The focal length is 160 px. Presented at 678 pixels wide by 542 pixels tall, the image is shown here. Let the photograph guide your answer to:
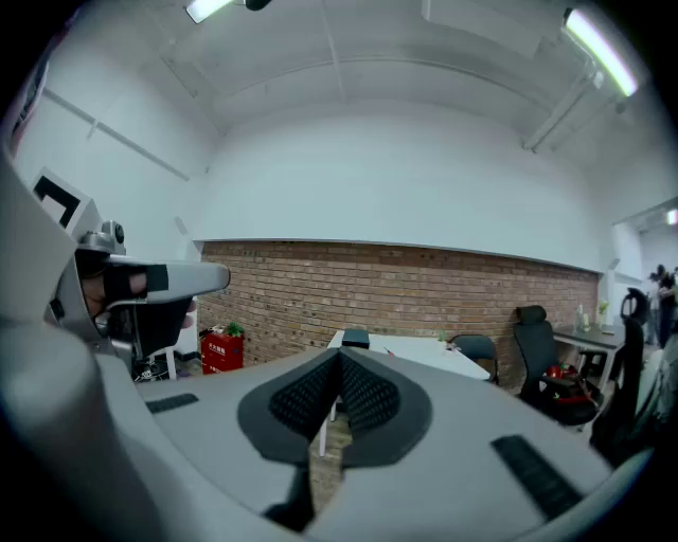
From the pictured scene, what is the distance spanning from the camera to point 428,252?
1.115 m

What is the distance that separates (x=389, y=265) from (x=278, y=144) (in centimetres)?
159.1

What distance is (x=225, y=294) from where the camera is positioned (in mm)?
1406

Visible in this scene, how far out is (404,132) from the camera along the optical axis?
110.7cm

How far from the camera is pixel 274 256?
1.339 m

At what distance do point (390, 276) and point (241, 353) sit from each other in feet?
4.926

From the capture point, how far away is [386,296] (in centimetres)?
114.1

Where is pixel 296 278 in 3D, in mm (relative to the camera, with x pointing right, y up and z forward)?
(-344, -79, 1282)

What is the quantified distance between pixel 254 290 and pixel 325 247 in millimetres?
756

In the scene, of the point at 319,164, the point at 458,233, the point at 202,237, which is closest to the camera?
the point at 458,233

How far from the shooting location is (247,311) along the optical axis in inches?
52.59

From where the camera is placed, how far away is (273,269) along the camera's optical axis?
1328 mm

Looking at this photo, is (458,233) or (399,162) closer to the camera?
(458,233)

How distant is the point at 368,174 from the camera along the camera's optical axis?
1120 mm

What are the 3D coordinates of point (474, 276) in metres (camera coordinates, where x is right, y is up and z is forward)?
(1.062, -0.059, 1.028)

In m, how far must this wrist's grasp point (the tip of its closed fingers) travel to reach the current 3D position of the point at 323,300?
1.135

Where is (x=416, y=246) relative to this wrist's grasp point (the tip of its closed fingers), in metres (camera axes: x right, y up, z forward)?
(0.556, 0.215, 0.936)

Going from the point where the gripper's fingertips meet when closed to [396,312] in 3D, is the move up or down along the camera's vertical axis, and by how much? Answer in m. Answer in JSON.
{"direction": "down", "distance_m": 0.268}

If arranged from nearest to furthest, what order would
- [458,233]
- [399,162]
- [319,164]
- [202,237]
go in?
[458,233] < [399,162] < [319,164] < [202,237]

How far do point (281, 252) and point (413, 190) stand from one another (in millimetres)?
1174

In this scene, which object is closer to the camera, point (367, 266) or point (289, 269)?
point (367, 266)

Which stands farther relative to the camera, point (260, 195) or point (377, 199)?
point (260, 195)

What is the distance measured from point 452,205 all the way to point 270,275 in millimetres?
1565

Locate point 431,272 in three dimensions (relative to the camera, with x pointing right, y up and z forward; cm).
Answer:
(70.0, -2.5, 109.7)

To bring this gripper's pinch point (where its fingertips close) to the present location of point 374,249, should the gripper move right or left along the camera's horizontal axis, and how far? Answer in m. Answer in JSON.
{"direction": "right", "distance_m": 0.284}

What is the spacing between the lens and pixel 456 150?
3.322 feet

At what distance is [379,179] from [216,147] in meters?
2.206
